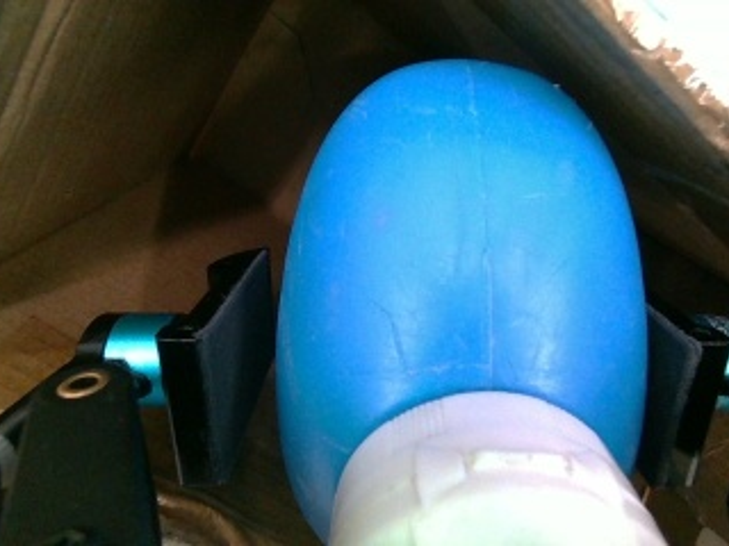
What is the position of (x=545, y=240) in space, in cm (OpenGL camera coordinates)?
(2.5, 0.5, -6.8)

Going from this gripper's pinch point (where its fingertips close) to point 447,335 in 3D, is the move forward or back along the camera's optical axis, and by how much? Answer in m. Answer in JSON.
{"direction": "back", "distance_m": 0.047}

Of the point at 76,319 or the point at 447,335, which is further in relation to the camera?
the point at 76,319

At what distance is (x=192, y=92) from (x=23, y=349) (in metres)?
0.10

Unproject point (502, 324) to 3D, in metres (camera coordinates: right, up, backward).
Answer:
(0.019, -0.007, -0.067)

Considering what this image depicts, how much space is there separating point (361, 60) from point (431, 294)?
0.504ft

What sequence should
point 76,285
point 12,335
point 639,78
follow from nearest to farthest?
point 639,78 < point 12,335 < point 76,285

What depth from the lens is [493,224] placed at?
6.8 centimetres

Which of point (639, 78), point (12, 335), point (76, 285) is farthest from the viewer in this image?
point (76, 285)

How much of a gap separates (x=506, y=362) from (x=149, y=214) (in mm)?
124

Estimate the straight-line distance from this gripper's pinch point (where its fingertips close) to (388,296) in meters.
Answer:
0.05

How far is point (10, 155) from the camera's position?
7.8 cm

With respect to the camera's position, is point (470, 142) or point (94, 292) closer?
point (470, 142)

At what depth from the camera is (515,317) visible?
6.7cm

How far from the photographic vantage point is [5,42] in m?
0.06

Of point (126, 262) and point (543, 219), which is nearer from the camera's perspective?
point (543, 219)

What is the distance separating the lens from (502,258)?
0.222 feet

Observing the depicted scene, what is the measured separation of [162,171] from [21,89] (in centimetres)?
11.1

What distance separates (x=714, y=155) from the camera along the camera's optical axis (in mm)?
61

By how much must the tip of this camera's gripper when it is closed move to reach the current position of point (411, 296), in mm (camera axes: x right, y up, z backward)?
(-6, 4, 45)

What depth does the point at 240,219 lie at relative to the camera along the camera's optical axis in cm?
19.5

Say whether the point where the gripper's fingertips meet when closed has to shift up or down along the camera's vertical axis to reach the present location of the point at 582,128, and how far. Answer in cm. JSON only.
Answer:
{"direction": "up", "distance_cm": 2.9}

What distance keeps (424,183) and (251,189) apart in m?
0.16

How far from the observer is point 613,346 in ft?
0.23

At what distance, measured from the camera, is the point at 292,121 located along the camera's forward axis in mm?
203

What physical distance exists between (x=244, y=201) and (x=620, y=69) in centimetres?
17.1

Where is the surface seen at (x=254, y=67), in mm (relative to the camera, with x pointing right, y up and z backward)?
(-43, 81, -195)
